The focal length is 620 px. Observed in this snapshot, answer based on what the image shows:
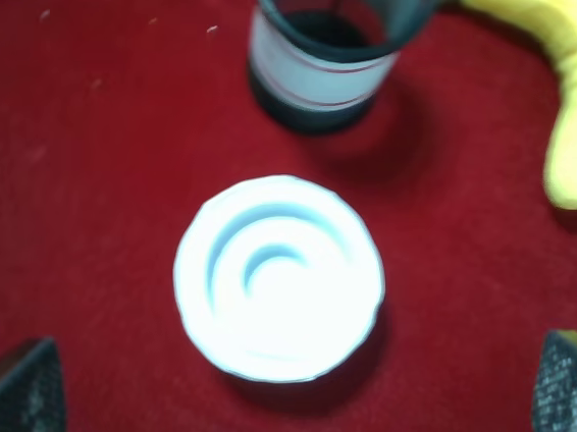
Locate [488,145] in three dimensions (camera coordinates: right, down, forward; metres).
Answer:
(0.122, -0.043, 0.382)

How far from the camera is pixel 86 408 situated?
1.035ft

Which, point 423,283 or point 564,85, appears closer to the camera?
point 423,283

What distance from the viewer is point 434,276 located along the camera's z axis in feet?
1.169

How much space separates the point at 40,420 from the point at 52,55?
306 mm

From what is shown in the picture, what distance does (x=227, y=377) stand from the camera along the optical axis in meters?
0.328

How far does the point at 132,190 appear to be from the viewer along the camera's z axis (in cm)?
34.7

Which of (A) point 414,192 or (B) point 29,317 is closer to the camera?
(B) point 29,317

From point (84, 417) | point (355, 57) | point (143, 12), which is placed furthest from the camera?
point (143, 12)

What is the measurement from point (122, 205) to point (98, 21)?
11.4 centimetres

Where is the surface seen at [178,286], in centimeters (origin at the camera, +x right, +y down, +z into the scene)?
(-5.3, 3.4, 29.9)

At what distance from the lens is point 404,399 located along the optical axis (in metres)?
0.337

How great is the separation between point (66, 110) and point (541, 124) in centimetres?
28.5

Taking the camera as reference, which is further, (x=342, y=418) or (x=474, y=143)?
(x=474, y=143)

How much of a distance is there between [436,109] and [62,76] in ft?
0.730

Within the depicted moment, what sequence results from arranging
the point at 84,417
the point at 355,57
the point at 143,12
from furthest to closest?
1. the point at 143,12
2. the point at 84,417
3. the point at 355,57

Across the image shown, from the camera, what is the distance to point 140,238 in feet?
1.118

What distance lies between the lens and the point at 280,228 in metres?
0.323

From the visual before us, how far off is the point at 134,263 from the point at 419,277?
6.29 inches

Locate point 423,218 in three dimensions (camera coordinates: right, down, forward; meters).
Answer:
(0.079, 0.002, 0.364)

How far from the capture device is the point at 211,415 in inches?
12.68

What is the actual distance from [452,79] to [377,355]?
176mm

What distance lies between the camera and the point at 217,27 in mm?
380
